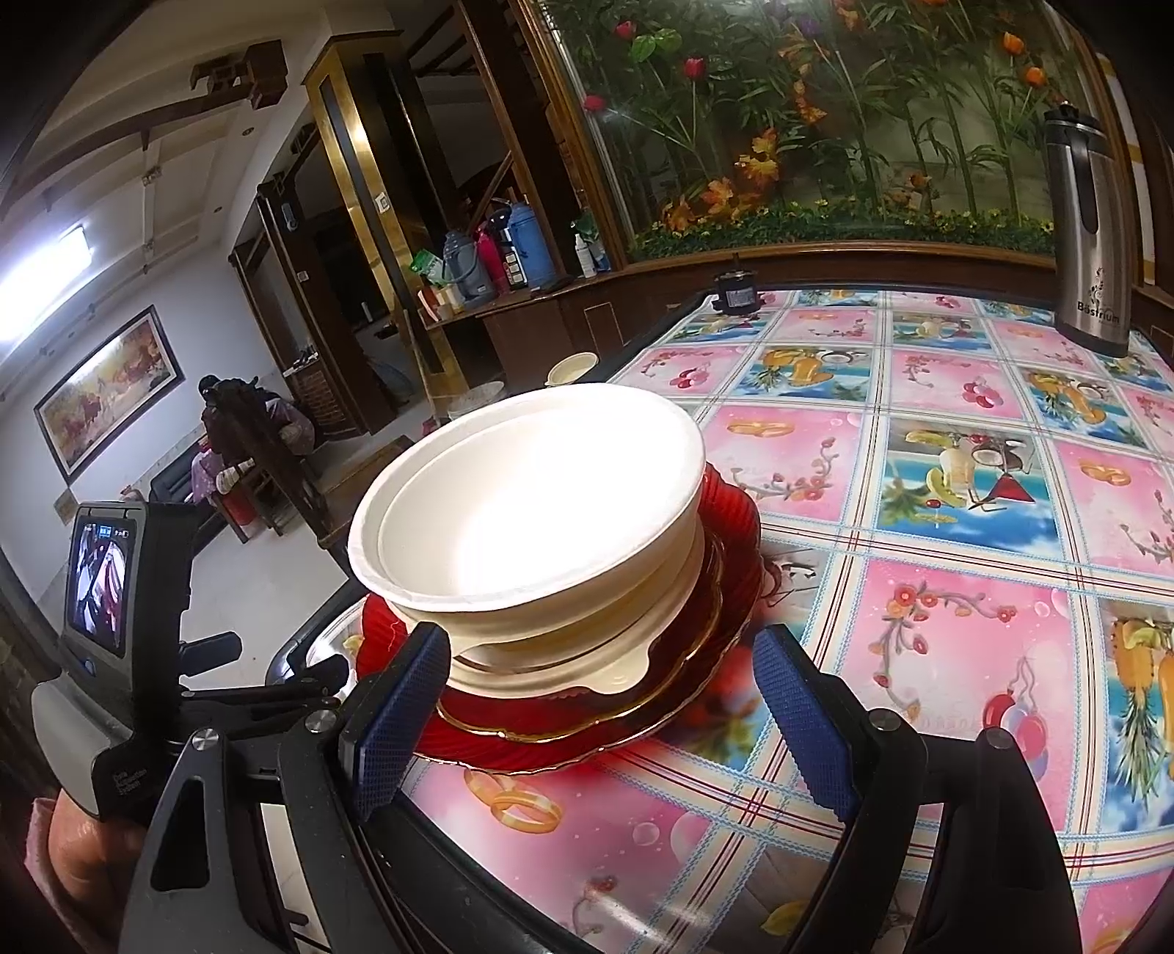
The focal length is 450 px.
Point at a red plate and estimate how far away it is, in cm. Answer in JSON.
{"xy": [727, 511], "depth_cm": 20.5}
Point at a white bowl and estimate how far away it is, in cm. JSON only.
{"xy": [536, 494], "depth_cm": 22.0}
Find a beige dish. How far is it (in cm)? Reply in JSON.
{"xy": [556, 647], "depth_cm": 14.2}
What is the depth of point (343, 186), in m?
1.659
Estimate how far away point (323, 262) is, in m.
3.093
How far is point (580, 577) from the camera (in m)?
0.121
